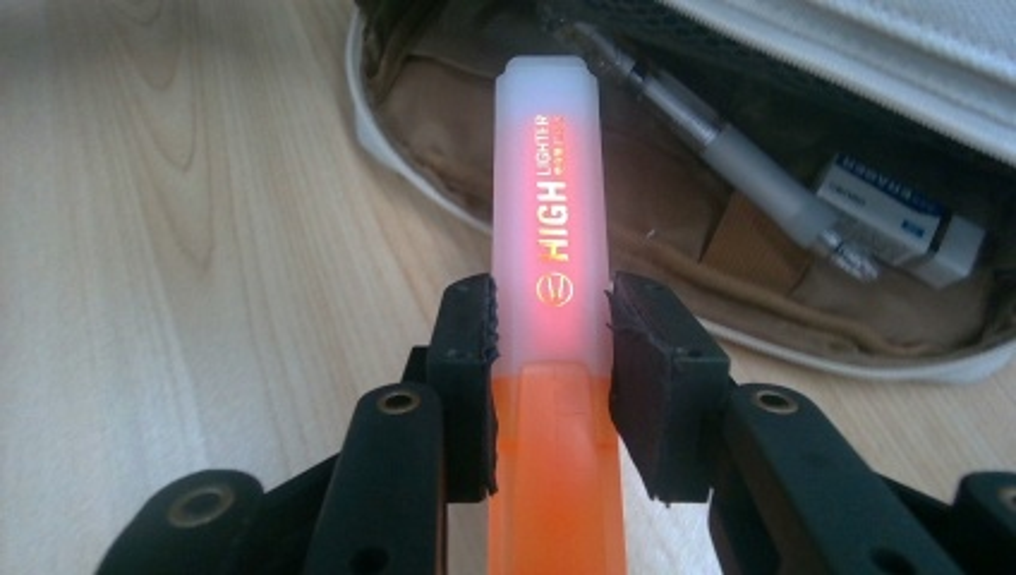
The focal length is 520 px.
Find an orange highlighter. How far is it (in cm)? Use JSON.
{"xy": [554, 504], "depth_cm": 7.4}
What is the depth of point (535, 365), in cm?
8.3
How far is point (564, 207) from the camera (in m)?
0.10
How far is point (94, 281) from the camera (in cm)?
15.9
